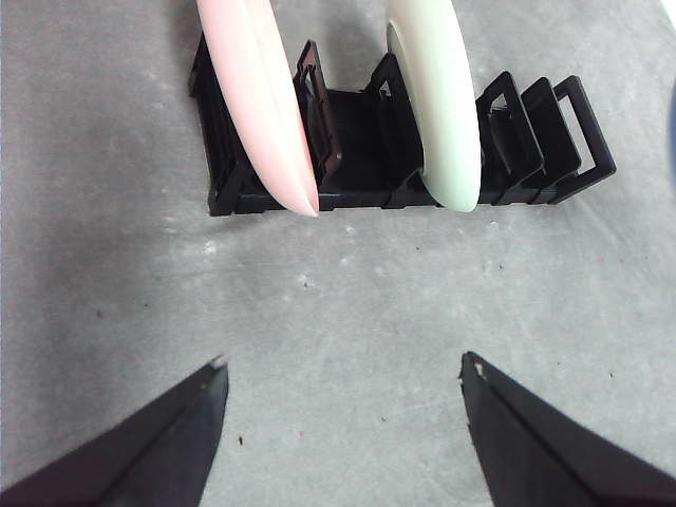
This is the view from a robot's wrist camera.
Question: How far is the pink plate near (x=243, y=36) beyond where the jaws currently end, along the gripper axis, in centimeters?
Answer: To be level with the pink plate near (x=243, y=36), the gripper must still advance 15.6cm.

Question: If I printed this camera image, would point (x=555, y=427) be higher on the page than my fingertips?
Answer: No.

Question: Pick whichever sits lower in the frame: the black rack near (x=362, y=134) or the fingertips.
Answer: In the frame, the fingertips appear lower than the black rack near (x=362, y=134).

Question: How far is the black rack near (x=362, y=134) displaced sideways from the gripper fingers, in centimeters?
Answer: I need to move sideways to line up with the black rack near (x=362, y=134), and the move is 1.5cm right.

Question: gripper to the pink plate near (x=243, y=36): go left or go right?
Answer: Relative to the gripper, the pink plate near (x=243, y=36) is on the left.

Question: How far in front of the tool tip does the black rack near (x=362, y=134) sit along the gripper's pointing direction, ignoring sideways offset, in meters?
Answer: The forward offset of the black rack near (x=362, y=134) from the gripper's fingertips along the gripper's axis is 0.365m.

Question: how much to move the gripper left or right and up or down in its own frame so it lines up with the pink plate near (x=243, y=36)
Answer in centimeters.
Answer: In gripper coordinates, pointing the fingers straight at the pink plate near (x=243, y=36) calls for a shift of 5.2cm left and 8.8cm up.

